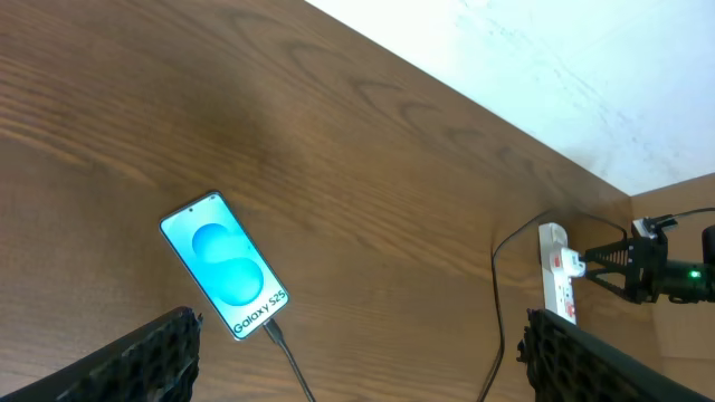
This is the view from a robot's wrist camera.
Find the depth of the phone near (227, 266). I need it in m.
0.377 m.
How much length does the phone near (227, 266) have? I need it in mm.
146 mm.
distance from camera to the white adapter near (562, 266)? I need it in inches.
25.2 in.
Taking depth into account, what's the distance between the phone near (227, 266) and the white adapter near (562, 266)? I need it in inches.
22.2 in.
